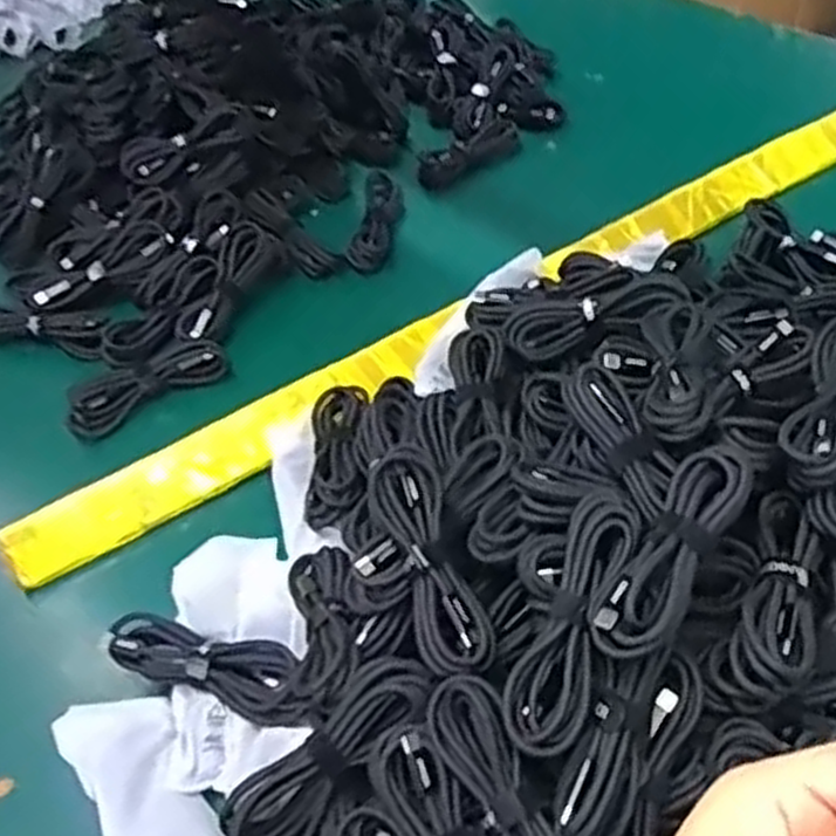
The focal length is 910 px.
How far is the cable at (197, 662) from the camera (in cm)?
45.9
